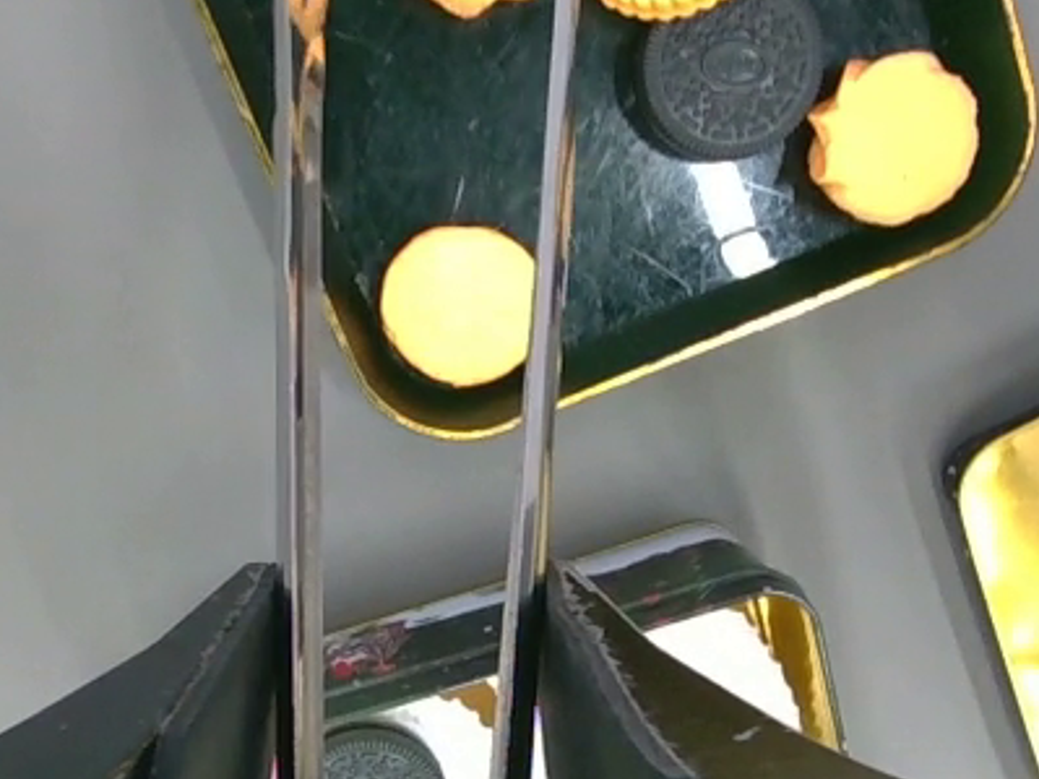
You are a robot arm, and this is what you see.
After swapping the black cookie at x=727, y=76 with the round orange cookie at x=894, y=149, is the round orange cookie at x=894, y=149 on the right or left side of the black cookie at x=727, y=76, as seen by the camera?
[1] right
[2] left
[2]
If a vertical crop line were drawn between the black cookie at x=727, y=76 and the round orange cookie at x=894, y=149, which side, right or left, should you keep to retain the round orange cookie at x=894, y=149?
[1] right
[2] left
[1]
